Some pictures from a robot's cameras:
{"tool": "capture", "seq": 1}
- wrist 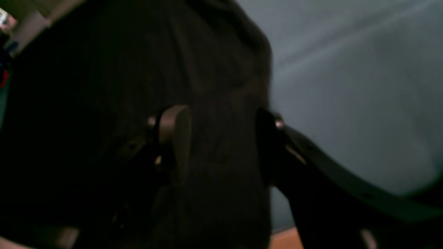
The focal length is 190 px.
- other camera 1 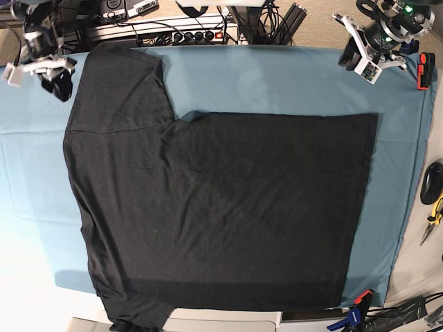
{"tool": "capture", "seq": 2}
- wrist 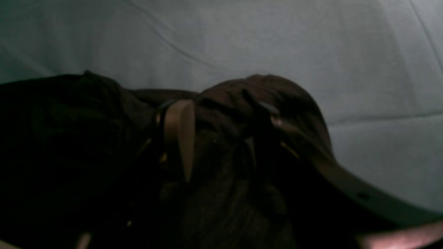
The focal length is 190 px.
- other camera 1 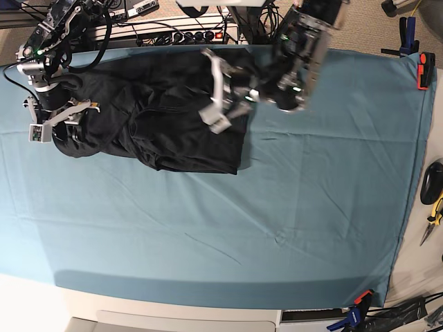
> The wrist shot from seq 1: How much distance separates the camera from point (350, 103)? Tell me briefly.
The photo places point (350, 103) at a depth of 187 millimeters.
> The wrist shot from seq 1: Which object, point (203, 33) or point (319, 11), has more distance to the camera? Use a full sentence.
As for point (203, 33) and point (319, 11), the farther away is point (203, 33).
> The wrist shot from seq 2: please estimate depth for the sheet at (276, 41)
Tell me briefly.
The sheet at (276, 41) sits 246 millimeters from the camera.
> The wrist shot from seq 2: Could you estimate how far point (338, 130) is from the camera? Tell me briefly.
The depth of point (338, 130) is 212 millimeters.
